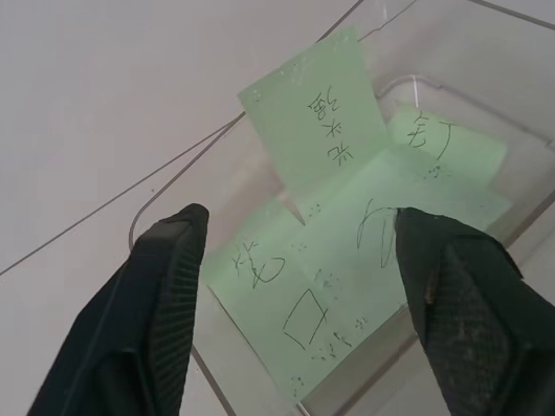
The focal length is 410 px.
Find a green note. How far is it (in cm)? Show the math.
Pixel: (472, 153)
Endpoints: (395, 115), (500, 167)
Size in pixels = √((500 − 395)² + (167 − 115)²) = 117 px
Real size ≈ 5.4 cm
Depth = focal length × real size / size in pixels = 410 × 5.4 / 117 = 18.9 cm
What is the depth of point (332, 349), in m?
0.164
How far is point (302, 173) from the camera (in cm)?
18.5
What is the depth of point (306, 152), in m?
0.181
